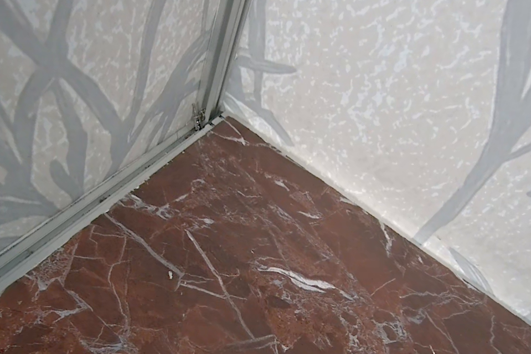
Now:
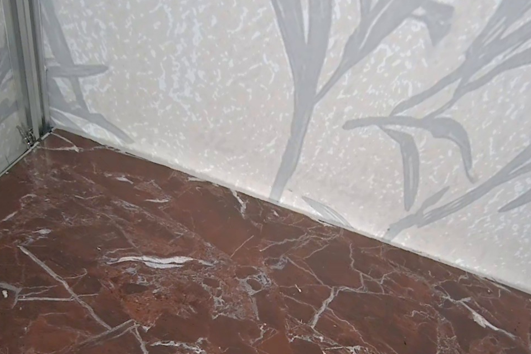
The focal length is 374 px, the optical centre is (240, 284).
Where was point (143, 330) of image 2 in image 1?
[282, 349]
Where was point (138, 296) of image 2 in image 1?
[281, 312]
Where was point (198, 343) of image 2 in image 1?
out of view
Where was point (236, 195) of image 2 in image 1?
[384, 229]
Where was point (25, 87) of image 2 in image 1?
[213, 70]
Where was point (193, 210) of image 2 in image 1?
[341, 234]
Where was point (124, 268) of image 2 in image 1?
[271, 279]
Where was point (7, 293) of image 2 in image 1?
[172, 275]
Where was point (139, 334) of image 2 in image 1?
[277, 352]
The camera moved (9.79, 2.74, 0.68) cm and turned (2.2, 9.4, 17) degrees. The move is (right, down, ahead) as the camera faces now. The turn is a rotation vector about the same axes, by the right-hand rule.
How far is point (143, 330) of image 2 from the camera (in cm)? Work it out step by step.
In image 1: (282, 349)
Lens distortion: small
With the camera's turn undone = (282, 349) rotated by (-2.2, -9.4, -17) degrees = (241, 357)
Shift in x = 241 - 143 = 98 px
Pixels from centre = 241 - 240 = 1 px
Depth = (focal length * move right - pixels from centre * move ahead) / shift = (374 * 9.79 - 1 * 0.68) / 98 = (3661.46 - 0.68) / 98 = 3660.78 / 98 = 37.4 cm
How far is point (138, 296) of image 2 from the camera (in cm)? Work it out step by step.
In image 1: (281, 312)
Lens distortion: small
With the camera's turn undone = (281, 312) rotated by (-2.2, -9.4, -17) degrees = (229, 322)
Shift in x = 229 - 138 = 91 px
Pixels from centre = 229 - 240 = -11 px
Depth = (focal length * move right - pixels from centre * move ahead) / shift = (374 * 9.79 - (-11) * 0.68) / 91 = (3661.46 - (-7.48)) / 91 = 3668.94 / 91 = 40.3 cm
